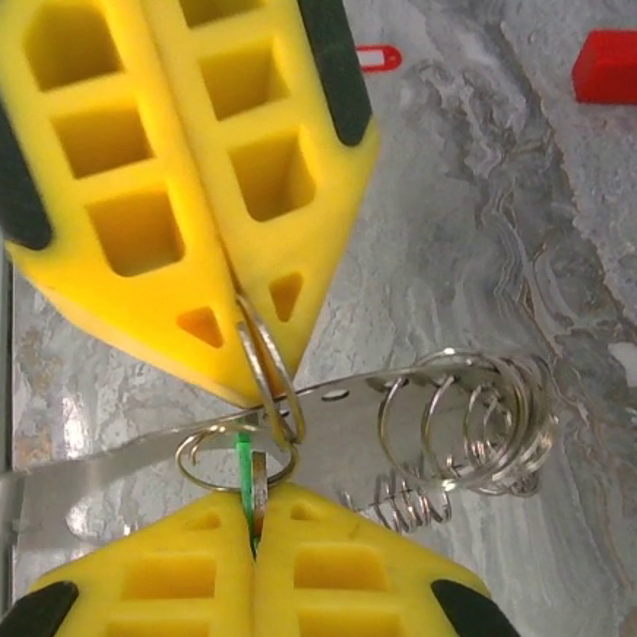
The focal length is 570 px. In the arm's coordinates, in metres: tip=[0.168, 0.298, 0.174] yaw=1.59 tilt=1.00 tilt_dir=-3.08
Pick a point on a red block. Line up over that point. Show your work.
Red block: pixel (627, 67)
Going straight down, the gripper lands at: (279, 600)
Offset right in the image ≈ 0.207 m
Offset up in the image ≈ 0.258 m
Image right, in the arm's axes = (cos(yaw), sin(yaw)) = (cos(1.59), sin(1.59)) = (-0.019, 1.000)
Image up, in the arm's axes = (-sin(yaw), cos(yaw)) = (-1.000, -0.019)
Move = offset right × image right + offset up × image up = 0.207 × (-0.019, 1.000) + 0.258 × (-1.000, -0.019) = (-0.262, 0.202) m
Target = tip + move = (0.168, 0.298) + (-0.262, 0.202) = (-0.094, 0.500) m
Distance to move = √((-0.262)² + 0.202²) = 0.331 m
Lined up to begin with (within 0.02 m)? 0.331 ≥ 0.02, so no
